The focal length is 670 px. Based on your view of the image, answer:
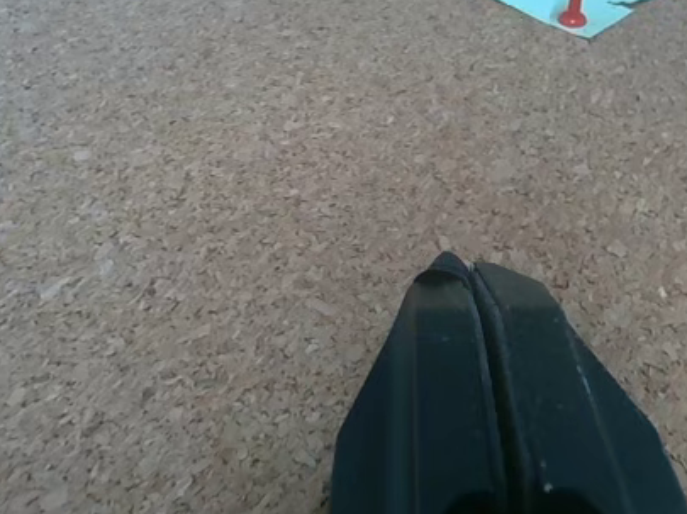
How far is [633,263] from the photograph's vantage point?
113mm

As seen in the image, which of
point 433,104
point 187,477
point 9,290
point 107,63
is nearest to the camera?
point 187,477

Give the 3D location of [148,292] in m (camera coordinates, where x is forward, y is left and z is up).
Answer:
(0.117, 0.033, -0.006)

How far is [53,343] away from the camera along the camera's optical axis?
112mm

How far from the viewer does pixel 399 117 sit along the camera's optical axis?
0.145m

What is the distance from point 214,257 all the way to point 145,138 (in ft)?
0.132

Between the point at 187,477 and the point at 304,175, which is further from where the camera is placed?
the point at 304,175

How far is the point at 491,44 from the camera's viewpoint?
0.163 metres

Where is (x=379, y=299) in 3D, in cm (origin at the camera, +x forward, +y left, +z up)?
(11.2, -0.6, -0.7)

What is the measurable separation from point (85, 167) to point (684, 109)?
0.129 meters

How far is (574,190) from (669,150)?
1.00 inches

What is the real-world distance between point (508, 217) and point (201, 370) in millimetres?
60

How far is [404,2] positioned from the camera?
0.180 metres

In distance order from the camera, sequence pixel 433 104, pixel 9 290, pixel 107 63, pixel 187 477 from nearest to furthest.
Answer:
pixel 187 477, pixel 9 290, pixel 433 104, pixel 107 63

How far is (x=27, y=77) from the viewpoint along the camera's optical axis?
6.51 inches

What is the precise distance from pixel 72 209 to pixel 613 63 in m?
0.124

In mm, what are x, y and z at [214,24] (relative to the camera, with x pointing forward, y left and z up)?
(177, 34, 62)

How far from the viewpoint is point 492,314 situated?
3.08 inches

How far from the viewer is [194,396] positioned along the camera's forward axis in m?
0.103

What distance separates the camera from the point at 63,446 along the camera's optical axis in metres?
0.099

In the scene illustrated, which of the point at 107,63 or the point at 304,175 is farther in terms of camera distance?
the point at 107,63

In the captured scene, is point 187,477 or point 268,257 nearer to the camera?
point 187,477

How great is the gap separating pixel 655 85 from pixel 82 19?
0.149 meters
